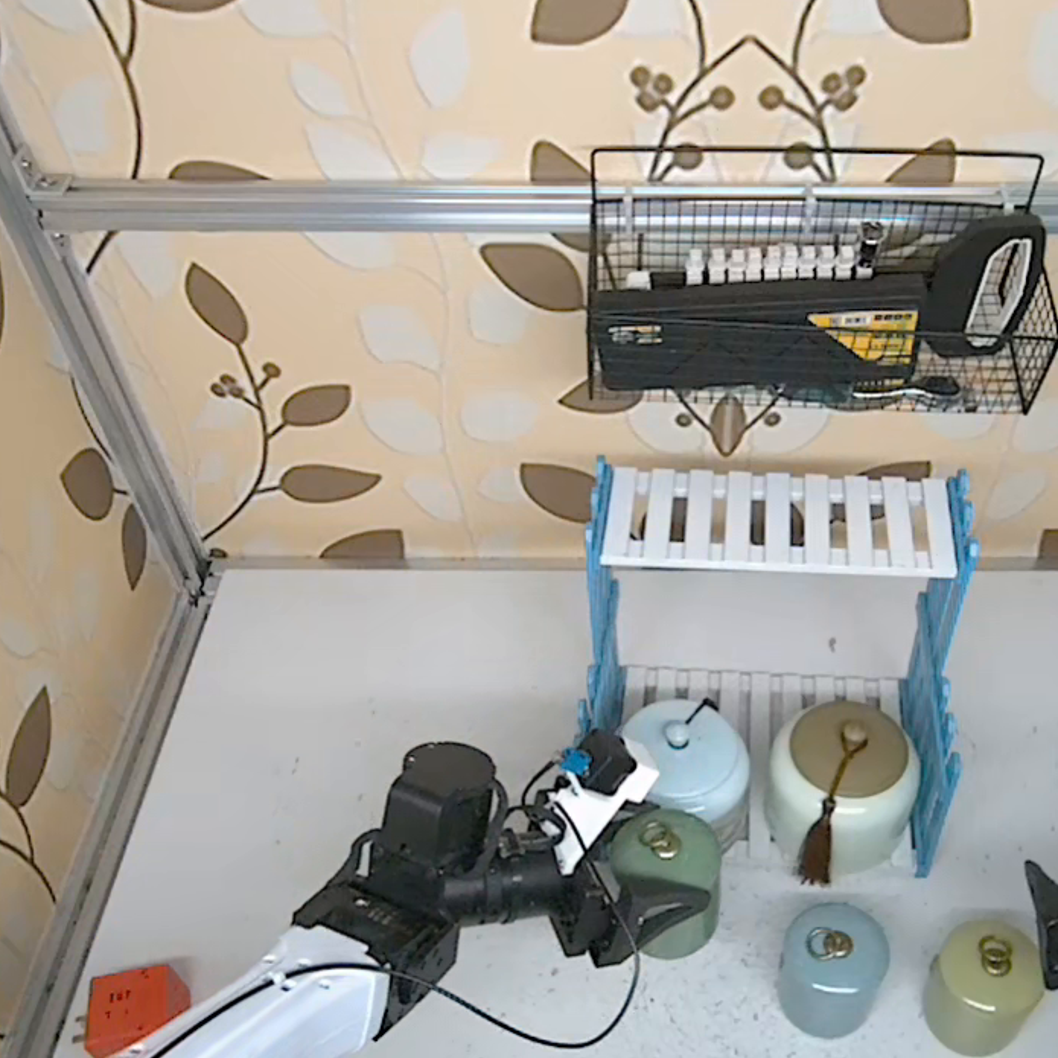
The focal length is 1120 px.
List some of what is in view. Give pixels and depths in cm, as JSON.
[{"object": "blue tea canister", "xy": [833, 956], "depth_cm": 84.5}, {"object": "yellow-green tea canister", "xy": [985, 979], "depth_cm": 83.8}, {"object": "black yellow tool box", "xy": [723, 331], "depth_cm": 84.3}, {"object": "cream jar with tassel", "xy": [844, 778], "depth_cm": 90.7}]
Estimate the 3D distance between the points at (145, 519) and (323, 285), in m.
0.358
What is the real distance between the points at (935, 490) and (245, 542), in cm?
77.2
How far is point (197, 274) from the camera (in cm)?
100.5
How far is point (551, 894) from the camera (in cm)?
72.8
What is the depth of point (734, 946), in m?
0.949
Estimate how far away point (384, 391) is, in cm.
109.3
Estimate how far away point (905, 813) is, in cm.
92.9
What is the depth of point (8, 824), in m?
0.953
